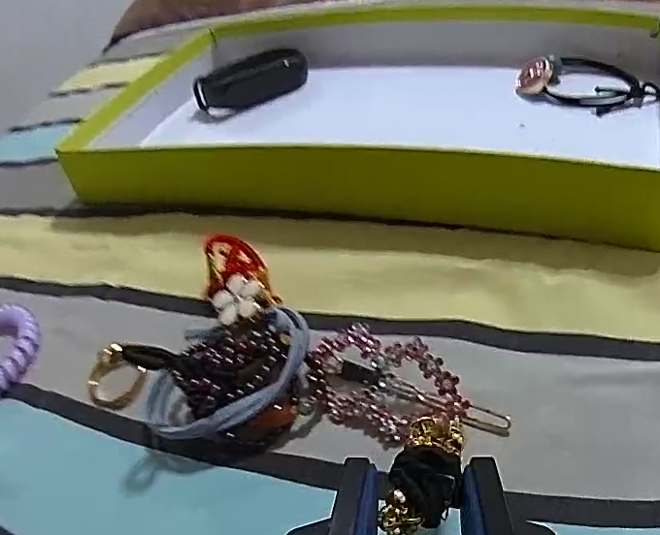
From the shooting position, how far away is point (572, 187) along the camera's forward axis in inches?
6.87

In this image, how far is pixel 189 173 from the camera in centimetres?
24.4

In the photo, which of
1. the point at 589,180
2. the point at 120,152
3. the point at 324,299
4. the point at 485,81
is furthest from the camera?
the point at 485,81

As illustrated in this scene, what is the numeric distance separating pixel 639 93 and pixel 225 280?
202 millimetres

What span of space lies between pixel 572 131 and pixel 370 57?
0.139 m

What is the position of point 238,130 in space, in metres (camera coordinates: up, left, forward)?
(0.072, 0.049, 0.305)

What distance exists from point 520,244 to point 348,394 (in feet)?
0.254

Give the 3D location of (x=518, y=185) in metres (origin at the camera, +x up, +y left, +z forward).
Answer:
(0.027, -0.059, 0.183)

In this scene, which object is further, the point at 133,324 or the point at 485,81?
the point at 485,81

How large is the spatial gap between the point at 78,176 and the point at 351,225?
151 mm

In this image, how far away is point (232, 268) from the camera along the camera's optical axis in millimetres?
203

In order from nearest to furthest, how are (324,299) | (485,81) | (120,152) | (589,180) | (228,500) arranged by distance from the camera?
(228,500) < (589,180) < (324,299) < (120,152) < (485,81)

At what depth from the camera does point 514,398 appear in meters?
0.151

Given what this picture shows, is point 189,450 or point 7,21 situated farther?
point 7,21

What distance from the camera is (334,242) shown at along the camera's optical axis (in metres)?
0.216

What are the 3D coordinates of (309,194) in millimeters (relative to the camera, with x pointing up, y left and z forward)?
(28, 8, 225)

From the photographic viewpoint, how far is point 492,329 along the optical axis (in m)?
0.170

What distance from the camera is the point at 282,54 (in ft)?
1.131

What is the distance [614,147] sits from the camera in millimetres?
222

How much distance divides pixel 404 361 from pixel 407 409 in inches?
0.61

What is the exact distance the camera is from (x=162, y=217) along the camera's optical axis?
26.0 centimetres

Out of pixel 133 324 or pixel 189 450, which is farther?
pixel 133 324

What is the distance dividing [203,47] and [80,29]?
1311 millimetres
